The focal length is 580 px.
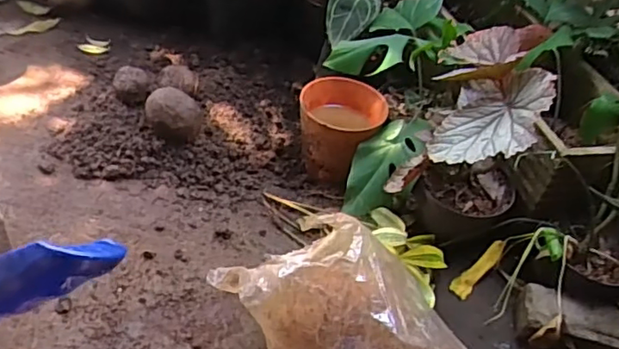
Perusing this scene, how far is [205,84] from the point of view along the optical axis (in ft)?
3.85

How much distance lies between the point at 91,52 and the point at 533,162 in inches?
38.33

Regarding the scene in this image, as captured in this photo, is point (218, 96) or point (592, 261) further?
point (218, 96)

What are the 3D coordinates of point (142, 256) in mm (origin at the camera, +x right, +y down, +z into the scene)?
(-262, 128, 897)

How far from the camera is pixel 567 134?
1.05 meters

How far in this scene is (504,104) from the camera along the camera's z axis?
29.92 inches

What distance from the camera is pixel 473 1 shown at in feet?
4.58

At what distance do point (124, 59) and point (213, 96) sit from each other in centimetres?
29.5

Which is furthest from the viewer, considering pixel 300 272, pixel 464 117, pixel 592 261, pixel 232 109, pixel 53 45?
pixel 53 45

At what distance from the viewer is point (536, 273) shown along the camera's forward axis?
0.89m

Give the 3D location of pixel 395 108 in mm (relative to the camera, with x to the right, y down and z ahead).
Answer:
(165, -127, 1119)

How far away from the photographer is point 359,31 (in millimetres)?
1068

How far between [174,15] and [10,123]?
1.632ft

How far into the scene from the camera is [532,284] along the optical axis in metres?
0.89

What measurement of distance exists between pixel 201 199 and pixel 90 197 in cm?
18.7

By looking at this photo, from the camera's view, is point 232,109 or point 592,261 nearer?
point 592,261

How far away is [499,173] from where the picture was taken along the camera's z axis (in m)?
0.98

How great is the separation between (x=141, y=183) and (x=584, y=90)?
2.549ft

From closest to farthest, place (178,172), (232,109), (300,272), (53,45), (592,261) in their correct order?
(300,272)
(592,261)
(178,172)
(232,109)
(53,45)

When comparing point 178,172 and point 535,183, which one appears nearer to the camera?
point 535,183

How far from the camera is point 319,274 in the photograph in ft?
2.15

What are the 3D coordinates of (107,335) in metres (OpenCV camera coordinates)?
(-0.278, 0.221, 0.785)

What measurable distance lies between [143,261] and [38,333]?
18.1 cm
